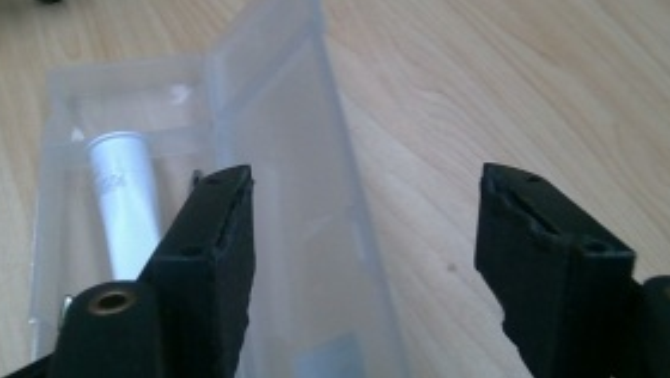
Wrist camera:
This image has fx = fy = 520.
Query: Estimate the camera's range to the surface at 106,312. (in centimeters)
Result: 6.5 cm.
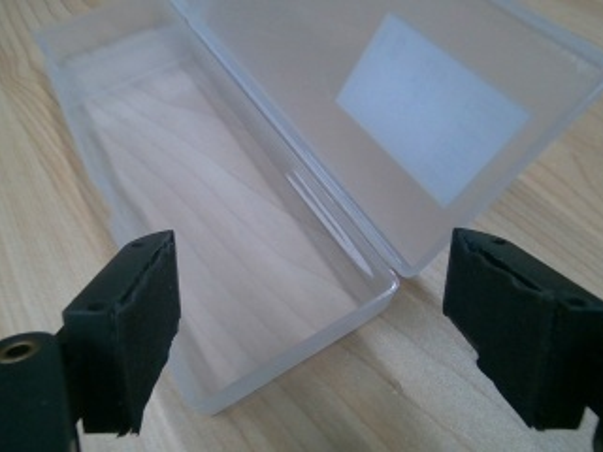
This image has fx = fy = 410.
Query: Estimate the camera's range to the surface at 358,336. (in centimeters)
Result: 13.6 cm.
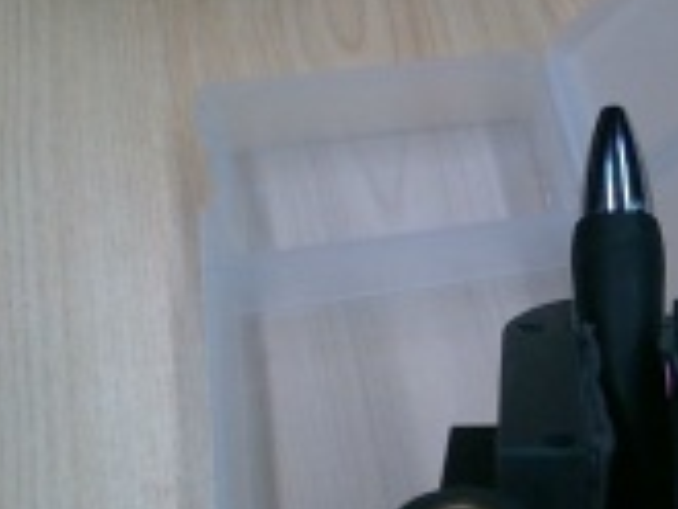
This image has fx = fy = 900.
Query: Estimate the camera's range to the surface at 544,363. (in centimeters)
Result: 8.6 cm.
